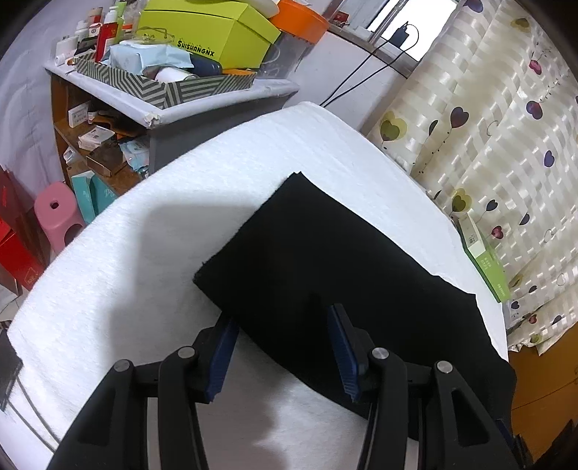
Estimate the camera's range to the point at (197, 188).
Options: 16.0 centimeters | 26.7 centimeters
16.0 centimeters
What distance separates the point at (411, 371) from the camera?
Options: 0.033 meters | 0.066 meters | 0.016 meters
0.066 meters
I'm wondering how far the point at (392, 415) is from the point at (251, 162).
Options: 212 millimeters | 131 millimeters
212 millimeters
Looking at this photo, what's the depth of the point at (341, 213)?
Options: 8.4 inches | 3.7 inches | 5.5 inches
8.4 inches
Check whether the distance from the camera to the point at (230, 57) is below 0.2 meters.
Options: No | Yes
No
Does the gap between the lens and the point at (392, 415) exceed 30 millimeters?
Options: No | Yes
Yes
